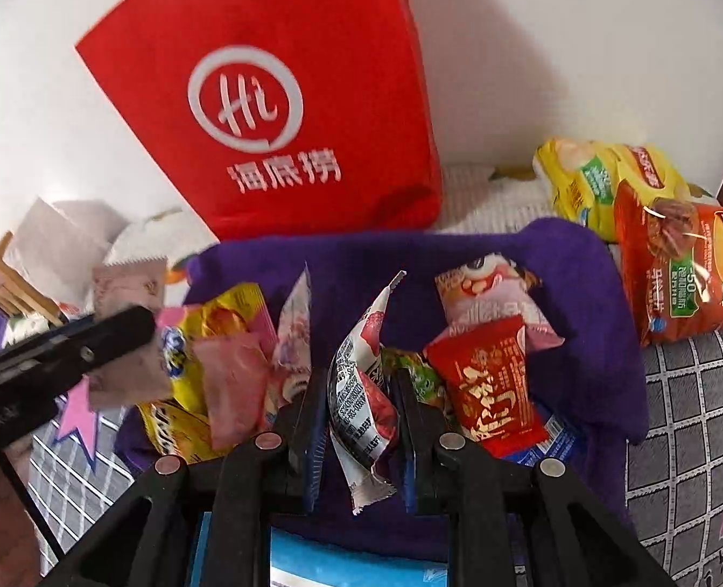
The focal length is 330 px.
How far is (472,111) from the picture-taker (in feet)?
0.922

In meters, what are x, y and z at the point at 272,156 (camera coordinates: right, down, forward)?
(-0.065, -0.100, 0.221)

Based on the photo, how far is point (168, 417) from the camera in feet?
0.558

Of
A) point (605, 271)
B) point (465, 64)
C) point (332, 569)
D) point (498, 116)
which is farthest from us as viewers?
point (498, 116)

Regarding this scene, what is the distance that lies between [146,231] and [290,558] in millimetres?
476

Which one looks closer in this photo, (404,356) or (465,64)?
(404,356)

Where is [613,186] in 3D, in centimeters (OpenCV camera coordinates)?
(20.4, -8.6, 20.1)

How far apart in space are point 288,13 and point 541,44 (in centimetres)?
23.1

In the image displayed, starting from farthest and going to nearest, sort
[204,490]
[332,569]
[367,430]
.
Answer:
1. [332,569]
2. [367,430]
3. [204,490]

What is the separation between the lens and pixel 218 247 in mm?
287

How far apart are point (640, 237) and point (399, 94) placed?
19.0cm

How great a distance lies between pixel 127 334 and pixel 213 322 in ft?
0.354

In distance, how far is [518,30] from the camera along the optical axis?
0.201m

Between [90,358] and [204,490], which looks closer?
[204,490]

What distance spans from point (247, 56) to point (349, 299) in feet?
0.615

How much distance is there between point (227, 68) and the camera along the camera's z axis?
158mm

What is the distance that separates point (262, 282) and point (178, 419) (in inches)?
5.45

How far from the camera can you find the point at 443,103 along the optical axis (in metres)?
0.279

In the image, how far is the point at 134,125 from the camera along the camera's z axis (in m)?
0.194

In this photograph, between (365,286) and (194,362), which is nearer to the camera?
(194,362)

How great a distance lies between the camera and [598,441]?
0.139m

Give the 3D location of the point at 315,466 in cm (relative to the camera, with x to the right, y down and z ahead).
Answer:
(-1.2, 4.5, 7.7)

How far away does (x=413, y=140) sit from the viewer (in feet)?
0.656
